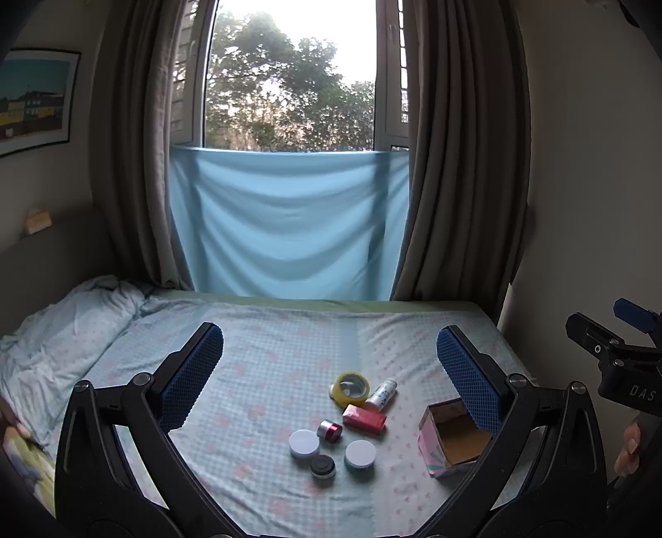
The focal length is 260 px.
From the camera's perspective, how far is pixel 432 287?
109.4cm

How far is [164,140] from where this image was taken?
2.797 feet

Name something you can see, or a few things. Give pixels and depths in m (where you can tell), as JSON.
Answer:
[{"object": "blue cloth", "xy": [286, 223], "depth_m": 1.199}, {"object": "dark jar", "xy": [323, 465], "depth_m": 0.398}, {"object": "red box", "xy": [365, 421], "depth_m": 0.520}, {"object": "red-capped jar", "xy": [329, 431], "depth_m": 0.487}, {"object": "yellow tape roll", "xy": [350, 388], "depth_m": 0.649}, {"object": "crumpled quilt", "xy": [62, 331]}]

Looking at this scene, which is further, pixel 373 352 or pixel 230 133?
pixel 230 133

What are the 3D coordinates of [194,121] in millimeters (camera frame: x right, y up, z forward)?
(-692, 670, 1023)

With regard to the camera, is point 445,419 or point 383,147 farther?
point 383,147

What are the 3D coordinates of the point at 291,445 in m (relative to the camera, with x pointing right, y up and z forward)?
(-0.088, -0.427, 0.447)

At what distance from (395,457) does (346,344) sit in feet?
1.418

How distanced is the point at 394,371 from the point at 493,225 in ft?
2.514

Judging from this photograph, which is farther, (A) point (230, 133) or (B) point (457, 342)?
(A) point (230, 133)

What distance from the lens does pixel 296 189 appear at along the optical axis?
1.142 m

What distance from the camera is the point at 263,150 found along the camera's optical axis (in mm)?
1113

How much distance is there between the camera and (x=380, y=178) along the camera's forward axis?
1119 millimetres

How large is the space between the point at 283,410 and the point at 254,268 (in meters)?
0.832

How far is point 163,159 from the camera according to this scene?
87.8cm

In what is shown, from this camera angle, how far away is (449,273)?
3.520 ft

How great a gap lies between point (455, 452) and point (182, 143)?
1627 mm

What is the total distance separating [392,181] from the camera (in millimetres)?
1122
